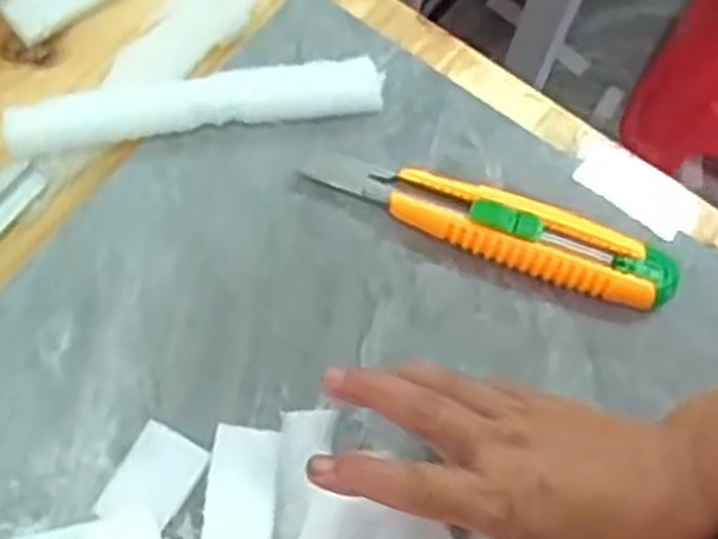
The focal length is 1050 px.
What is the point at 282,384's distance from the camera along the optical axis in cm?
48.3

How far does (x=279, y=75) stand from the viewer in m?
0.534

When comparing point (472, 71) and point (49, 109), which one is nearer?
point (49, 109)

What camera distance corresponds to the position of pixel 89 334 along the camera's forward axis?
48.7 cm

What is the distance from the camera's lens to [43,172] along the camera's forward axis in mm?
519

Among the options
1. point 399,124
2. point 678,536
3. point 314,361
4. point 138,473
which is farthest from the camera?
point 399,124

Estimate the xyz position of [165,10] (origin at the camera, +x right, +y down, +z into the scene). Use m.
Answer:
(-0.106, -0.143, 0.573)

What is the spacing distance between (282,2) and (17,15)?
14.4 cm

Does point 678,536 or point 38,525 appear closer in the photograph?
point 678,536

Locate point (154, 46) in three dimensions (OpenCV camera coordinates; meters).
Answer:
(-0.109, -0.119, 0.557)

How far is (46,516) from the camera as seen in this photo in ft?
1.478

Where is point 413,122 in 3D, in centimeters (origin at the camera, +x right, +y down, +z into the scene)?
(2.8, -7.7, 54.9)

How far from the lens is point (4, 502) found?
17.80 inches

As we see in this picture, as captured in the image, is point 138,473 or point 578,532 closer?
point 578,532

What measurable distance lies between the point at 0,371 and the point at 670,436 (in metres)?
0.293

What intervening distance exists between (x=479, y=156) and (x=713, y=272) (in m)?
0.129

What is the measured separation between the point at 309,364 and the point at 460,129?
5.96 inches

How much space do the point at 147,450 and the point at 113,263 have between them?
10.3 cm

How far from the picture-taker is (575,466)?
0.389m

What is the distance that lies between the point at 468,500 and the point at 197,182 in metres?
0.221

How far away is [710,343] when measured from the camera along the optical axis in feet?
1.663

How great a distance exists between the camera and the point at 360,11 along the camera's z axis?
595 millimetres

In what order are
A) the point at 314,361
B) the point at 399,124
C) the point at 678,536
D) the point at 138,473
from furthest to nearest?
the point at 399,124, the point at 314,361, the point at 138,473, the point at 678,536
